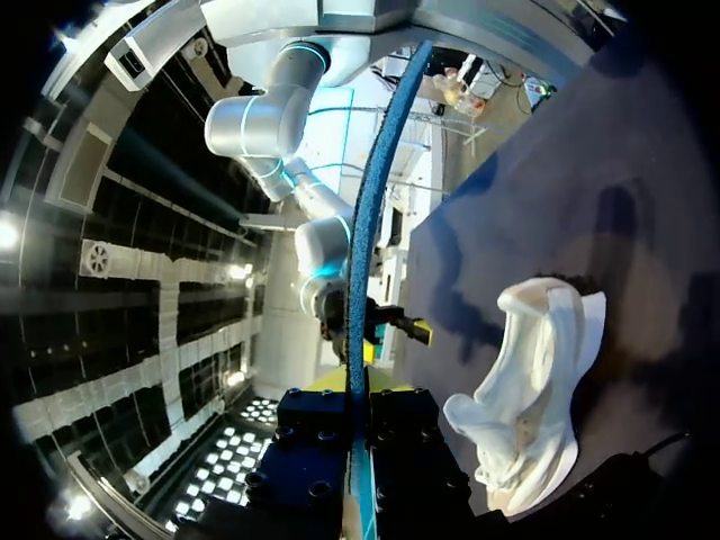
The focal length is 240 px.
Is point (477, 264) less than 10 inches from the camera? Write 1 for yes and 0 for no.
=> 0
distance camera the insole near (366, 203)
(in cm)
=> 7.3 centimeters.
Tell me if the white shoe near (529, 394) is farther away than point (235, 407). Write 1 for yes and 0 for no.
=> 0
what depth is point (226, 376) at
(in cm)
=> 624.9 centimeters.
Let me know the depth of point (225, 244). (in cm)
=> 580.5 centimeters.
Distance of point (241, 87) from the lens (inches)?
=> 146.4 inches.
